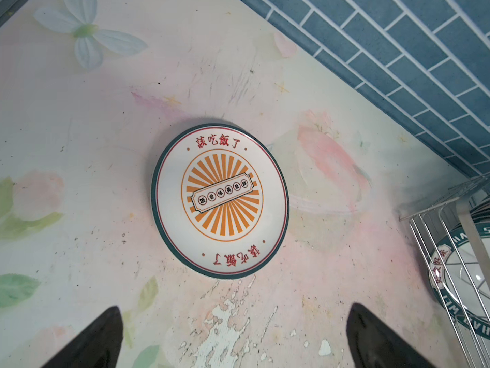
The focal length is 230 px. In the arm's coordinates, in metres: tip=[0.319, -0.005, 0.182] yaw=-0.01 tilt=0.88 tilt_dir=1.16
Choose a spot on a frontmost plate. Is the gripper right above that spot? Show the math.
Frontmost plate: pixel (220, 206)
Where the gripper would land: (159, 285)
Gap right in the picture ≈ 0.065 m
Gap up in the picture ≈ 0.084 m
Picture right, in the arm's axes = (cos(yaw), sin(yaw)) = (cos(-0.01), sin(-0.01)) = (1.000, -0.010)
Picture up, in the arm's axes = (-sin(yaw), cos(yaw)) = (0.010, 1.000)
Move = gap right × picture right + gap up × picture up = 0.065 × (1.000, -0.010) + 0.084 × (0.010, 1.000) = (0.066, 0.083) m
Target = tip + move = (0.319, -0.005) + (0.066, 0.083) = (0.385, 0.078) m
Length of the move = √(0.066² + 0.083²) = 0.106 m
Lined up (within 0.02 m)? 0.106 ≥ 0.02, so no
